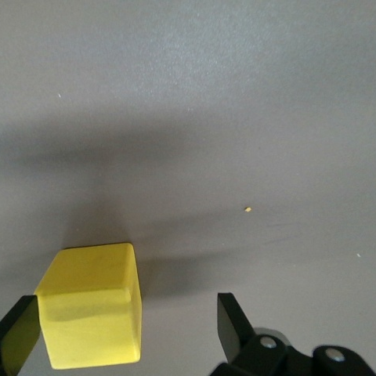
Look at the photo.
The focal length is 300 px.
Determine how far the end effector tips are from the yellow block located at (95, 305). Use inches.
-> 0.8 in
